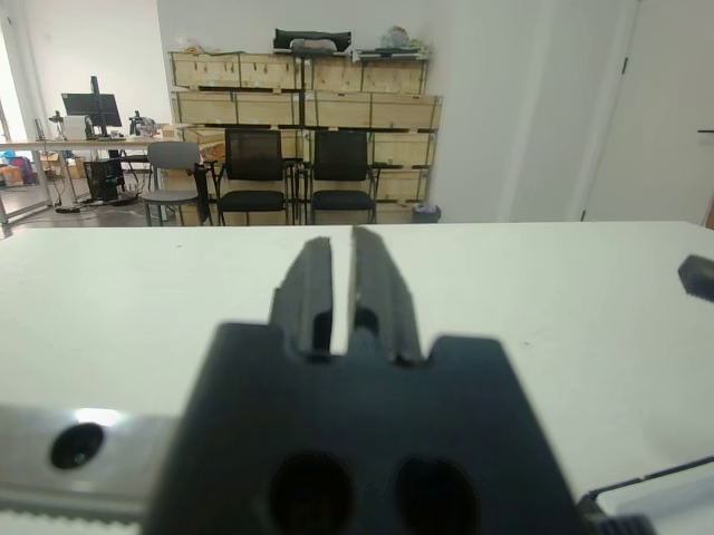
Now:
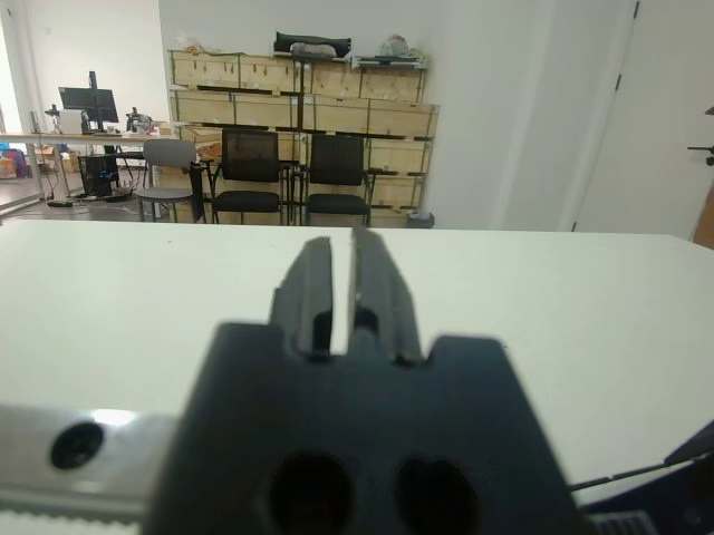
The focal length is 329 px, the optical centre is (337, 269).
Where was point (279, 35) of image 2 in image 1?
[278, 31]
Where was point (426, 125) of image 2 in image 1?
[430, 117]
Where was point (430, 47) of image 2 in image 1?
[431, 37]
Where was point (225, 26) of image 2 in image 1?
[224, 25]
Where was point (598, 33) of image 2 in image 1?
[603, 17]
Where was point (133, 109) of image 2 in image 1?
[136, 113]
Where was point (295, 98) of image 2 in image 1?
[296, 95]
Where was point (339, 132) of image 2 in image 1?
[342, 127]
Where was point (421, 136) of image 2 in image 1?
[424, 128]
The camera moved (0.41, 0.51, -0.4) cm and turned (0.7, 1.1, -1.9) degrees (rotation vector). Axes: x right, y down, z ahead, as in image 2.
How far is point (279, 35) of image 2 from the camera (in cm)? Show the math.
Same point in image 1: (278, 31)
Lens distortion: small
With the camera's turn undone = (278, 31) rotated by (-0.7, -1.1, 1.9) degrees = (280, 34)
Disparity in x = 280 - 279 = 1 px, too small to triangulate
Estimated depth: about 262.9 cm
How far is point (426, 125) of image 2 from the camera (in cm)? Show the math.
Same point in image 1: (430, 117)
Lens distortion: small
With the camera's turn undone = (430, 117) rotated by (-0.7, -1.1, 1.9) degrees = (428, 126)
Disparity in x = 428 - 426 = 2 px, too small to triangulate
Estimated depth: about 273.2 cm
